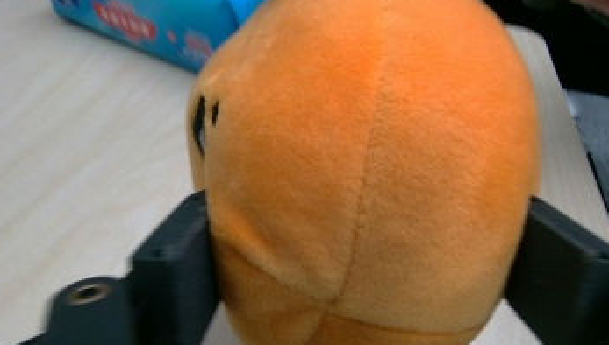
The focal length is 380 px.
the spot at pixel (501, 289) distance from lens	77 millimeters
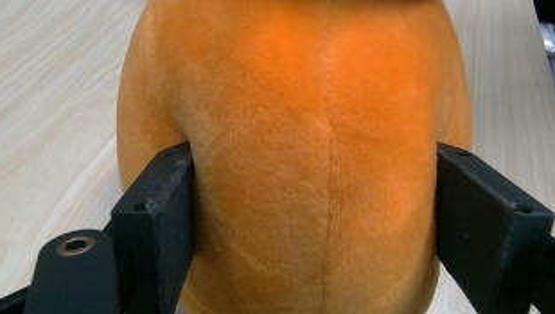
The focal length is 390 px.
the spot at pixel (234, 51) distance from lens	77 millimeters
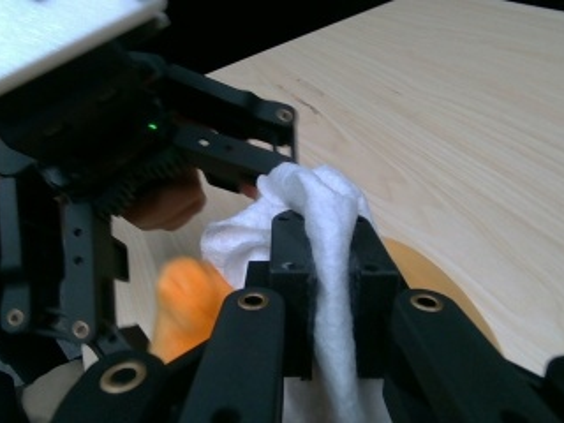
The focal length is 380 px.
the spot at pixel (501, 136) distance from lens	318 millimeters
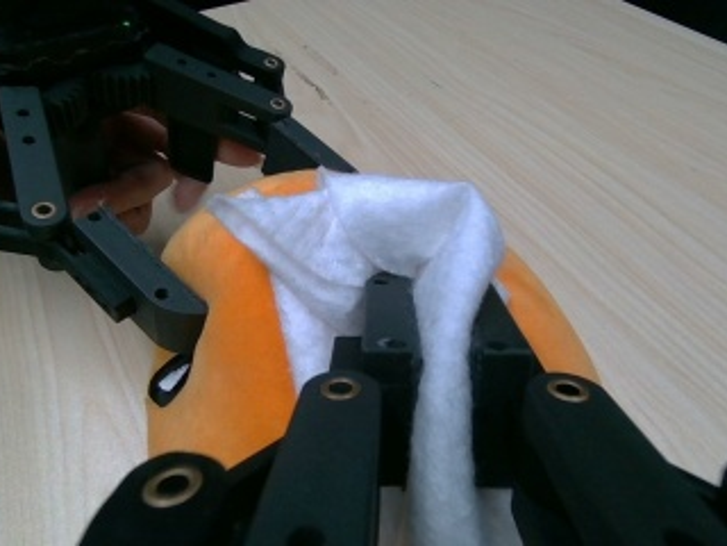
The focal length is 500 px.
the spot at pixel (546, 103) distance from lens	352 millimeters
